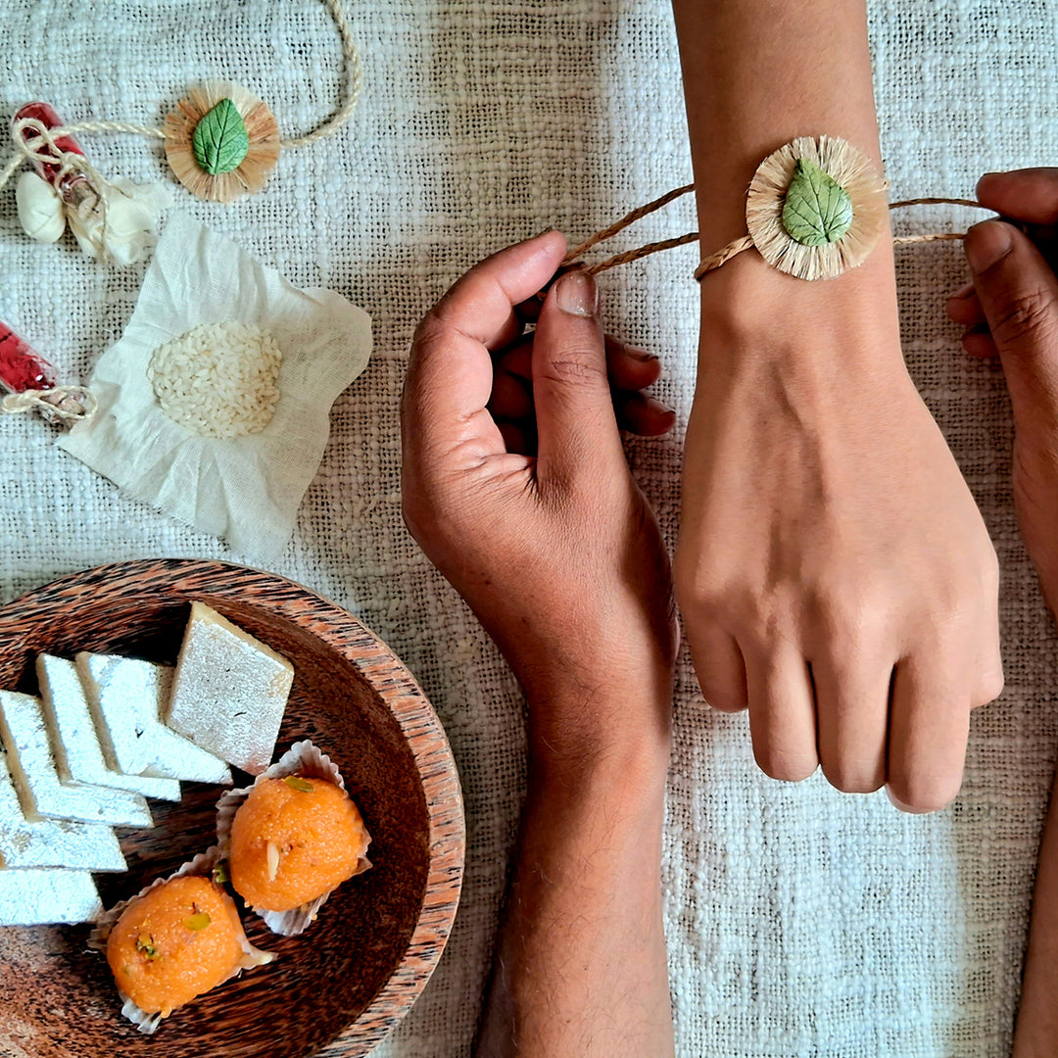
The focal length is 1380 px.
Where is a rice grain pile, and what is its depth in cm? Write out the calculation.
Pixel: (218, 379)
Edge pixels: (149, 379), (277, 378)
Apparent size = sqrt((277 - 149)^2 + (379 - 378)^2) = 128 px
Real size: about 3.7 cm
Distance from the camera = focal length * real size / apparent size = 1380 * 3.7 / 128 = 39.9 cm
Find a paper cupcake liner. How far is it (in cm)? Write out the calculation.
Pixel: (232, 802)
Edge pixels: (282, 936), (295, 743)
Apparent size = sqrt((295 - 282)^2 + (936 - 743)^2) = 193 px
Real size: about 5.4 cm
Distance from the camera = focal length * real size / apparent size = 1380 * 5.4 / 193 = 38.6 cm
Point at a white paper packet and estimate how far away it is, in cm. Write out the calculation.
Pixel: (201, 463)
Edge pixels: (198, 527), (246, 254)
Apparent size = sqrt((246 - 198)^2 + (527 - 254)^2) = 277 px
Real size: about 8.0 cm
Distance from the camera = focal length * real size / apparent size = 1380 * 8.0 / 277 = 39.9 cm
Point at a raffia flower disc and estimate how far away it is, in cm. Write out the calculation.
Pixel: (841, 222)
Edge pixels: (767, 262), (865, 155)
Apparent size = sqrt((865 - 767)^2 + (262 - 155)^2) = 145 px
Real size: about 3.6 cm
Distance from the camera = focal length * real size / apparent size = 1380 * 3.6 / 145 = 34.3 cm
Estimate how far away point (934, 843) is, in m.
0.409
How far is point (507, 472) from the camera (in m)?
0.360
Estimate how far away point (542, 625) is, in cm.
36.6
